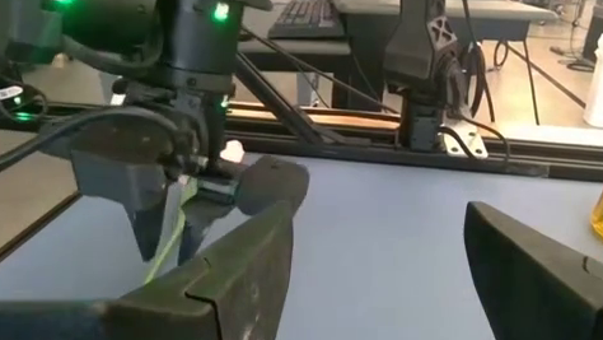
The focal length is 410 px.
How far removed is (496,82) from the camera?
3.480 metres

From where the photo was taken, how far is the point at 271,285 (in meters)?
0.084

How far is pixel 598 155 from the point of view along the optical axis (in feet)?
1.634

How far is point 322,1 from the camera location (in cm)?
109.6

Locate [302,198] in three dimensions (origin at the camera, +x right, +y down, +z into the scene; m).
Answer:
(0.001, 0.019, 0.281)

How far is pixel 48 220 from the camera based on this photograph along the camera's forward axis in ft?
1.397

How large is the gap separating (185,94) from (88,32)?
0.061 metres

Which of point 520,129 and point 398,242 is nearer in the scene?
point 398,242

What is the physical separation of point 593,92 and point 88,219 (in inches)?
131.74

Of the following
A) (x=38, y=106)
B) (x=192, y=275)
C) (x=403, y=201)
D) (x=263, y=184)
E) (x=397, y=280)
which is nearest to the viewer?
(x=192, y=275)

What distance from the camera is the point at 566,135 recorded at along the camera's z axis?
0.561 m

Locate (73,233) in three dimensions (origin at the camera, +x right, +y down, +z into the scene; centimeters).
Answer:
(-21.1, 5.9, 40.6)

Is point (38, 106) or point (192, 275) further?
point (38, 106)

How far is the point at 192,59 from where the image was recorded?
0.245 metres

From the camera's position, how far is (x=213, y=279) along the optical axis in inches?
2.62

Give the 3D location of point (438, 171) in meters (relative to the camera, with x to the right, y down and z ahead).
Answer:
(0.170, 0.002, 0.495)

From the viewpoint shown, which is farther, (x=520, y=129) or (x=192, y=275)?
(x=520, y=129)

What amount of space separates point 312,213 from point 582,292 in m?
0.369

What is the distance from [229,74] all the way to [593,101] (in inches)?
131.77

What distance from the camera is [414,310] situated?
315 mm

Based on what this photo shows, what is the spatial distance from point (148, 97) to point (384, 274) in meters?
0.230

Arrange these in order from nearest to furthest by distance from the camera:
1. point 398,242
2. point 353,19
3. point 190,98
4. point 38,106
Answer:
1. point 190,98
2. point 398,242
3. point 38,106
4. point 353,19

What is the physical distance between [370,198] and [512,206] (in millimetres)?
155
